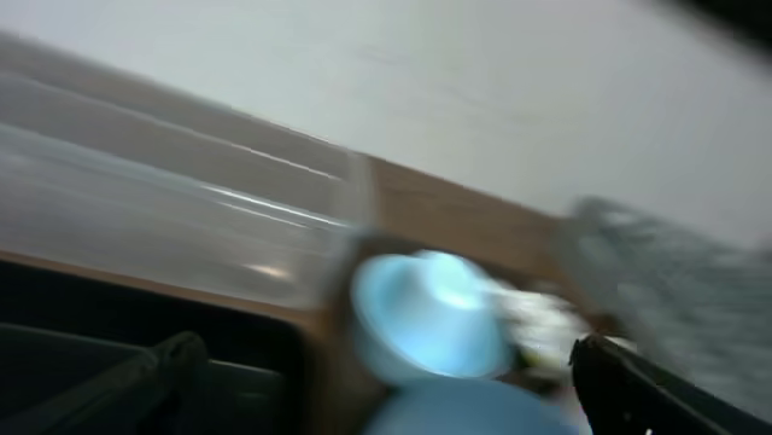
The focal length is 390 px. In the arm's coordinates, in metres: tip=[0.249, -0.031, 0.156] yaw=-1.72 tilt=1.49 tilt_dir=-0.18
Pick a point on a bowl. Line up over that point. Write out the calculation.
Bowl: pixel (430, 315)
Going straight down, the gripper lands: below the picture
Error right in the picture ≈ 0.071 m
Error up in the picture ≈ 0.133 m
Picture right, in the arm's axes = (cos(yaw), sin(yaw)) = (cos(-1.72), sin(-1.72)) = (-0.149, -0.989)
Picture up, in the arm's axes = (-sin(yaw), cos(yaw)) = (0.989, -0.149)
Move = error right × picture right + error up × picture up = 0.071 × (-0.149, -0.989) + 0.133 × (0.989, -0.149) = (0.121, -0.090) m
Target = tip + move = (0.249, -0.031) + (0.121, -0.090) = (0.370, -0.121) m
Distance to move = √(0.121² + (-0.090)²) = 0.151 m
Lined up before moving (within 0.02 m)? 0.151 ≥ 0.02, so no
